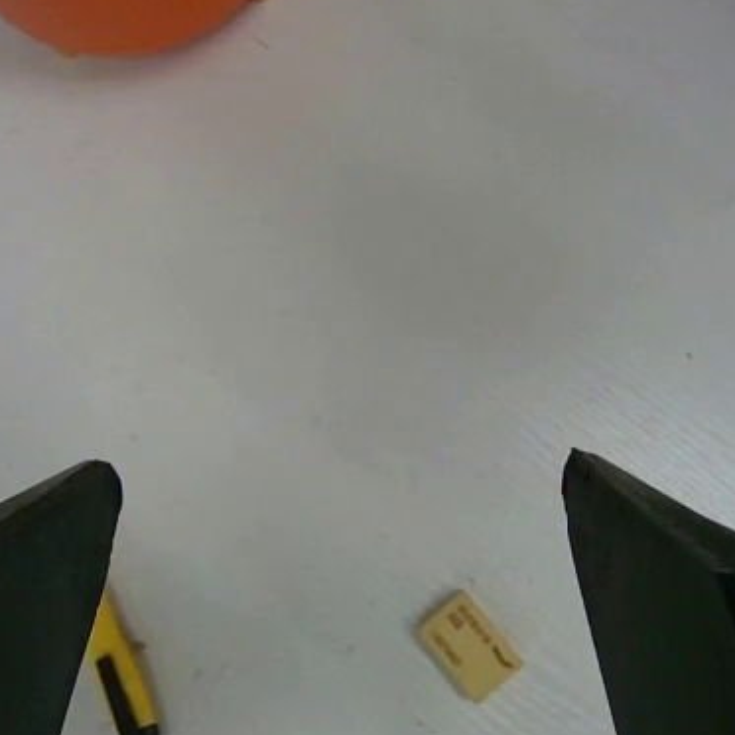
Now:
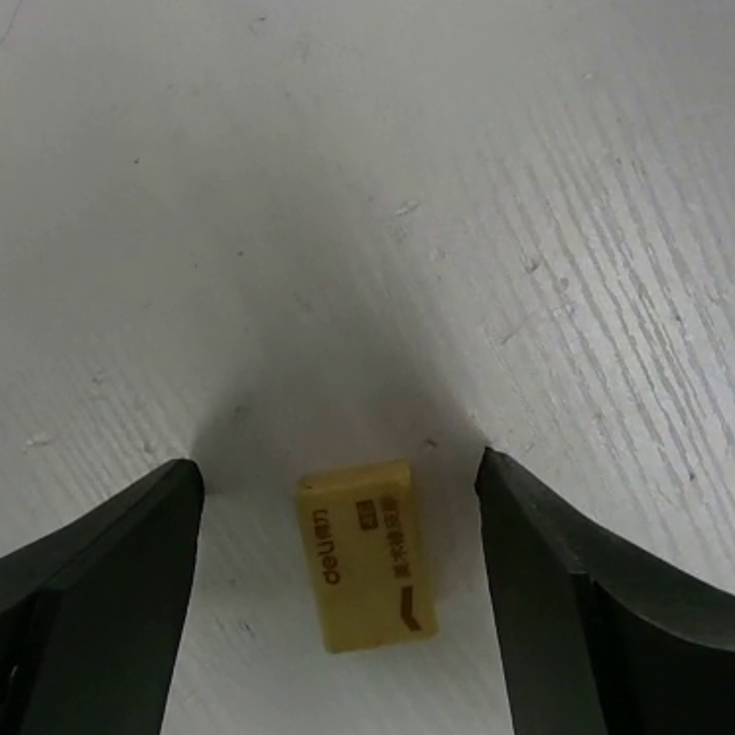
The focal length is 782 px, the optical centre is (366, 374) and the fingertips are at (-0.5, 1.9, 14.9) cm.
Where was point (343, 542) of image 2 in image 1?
[452, 641]
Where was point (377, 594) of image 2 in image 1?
[483, 661]
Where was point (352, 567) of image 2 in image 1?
[462, 651]
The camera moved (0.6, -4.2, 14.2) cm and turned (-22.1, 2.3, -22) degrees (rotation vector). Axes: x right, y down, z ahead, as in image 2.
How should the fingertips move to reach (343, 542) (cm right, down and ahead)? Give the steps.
Same point in image 1: (452, 641)
Lens distortion: small
Without the rotation = (452, 641) rotated by (22.1, -2.3, 22) degrees = (372, 342)
Parallax in y = 342 - 542 = -200 px
Pixels from centre = 342 - 374 = -32 px
Depth = (focal length × move down - pixels from centre × move ahead) / parallax = (782 × (-4.2) - (-32) × 14.2) / (-200) = (-3284.4 - (-454.4)) / (-200) = -2830 / (-200) = 14.2 cm
Right of the camera = (x - centre x) × depth / focal length = (343 - 366) × 14.2 / 782 = -0.4 cm
Down from the camera = (y - centre y) × depth / focal length = (542 - 374) × 14.2 / 782 = 3.1 cm
From the fingertips = (right, down, depth) - fingertips = (-0.4, 3.1, 14.2) - (-0.5, 1.9, 14.9) = (0.1, 1.2, -0.7) cm
Would the fingertips close on that exact spot? yes
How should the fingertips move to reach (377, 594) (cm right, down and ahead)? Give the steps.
Same point in image 1: (483, 661)
Lens distortion: small
Without the rotation = (483, 661) rotated by (22.1, -2.3, 22) degrees = (392, 369)
Parallax in y = 369 - 594 = -225 px
Pixels from centre = 369 - 374 = -5 px
Depth = (focal length × move down - pixels from centre × move ahead) / parallax = (782 × (-4.2) - (-5) × 14.2) / (-225) = (-3284.4 - (-71)) / (-225) = -3213.4 / (-225) = 14.3 cm
Right of the camera = (x - centre x) × depth / focal length = (377 - 366) × 14.3 / 782 = 0.2 cm
Down from the camera = (y - centre y) × depth / focal length = (594 - 374) × 14.3 / 782 = 4.0 cm
From the fingertips = (right, down, depth) - fingertips = (0.2, 4.0, 14.3) - (-0.5, 1.9, 14.9) = (0.7, 2.1, -0.6) cm
Would the fingertips close on that exact spot? yes
